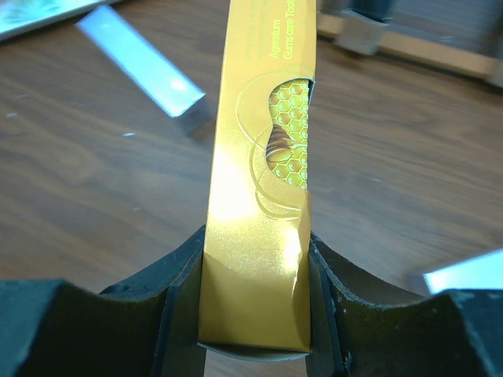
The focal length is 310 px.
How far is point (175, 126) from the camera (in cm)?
34.9
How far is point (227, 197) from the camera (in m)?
0.114
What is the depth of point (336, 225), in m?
0.312
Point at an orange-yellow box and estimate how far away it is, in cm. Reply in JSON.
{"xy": [254, 302], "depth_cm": 10.3}
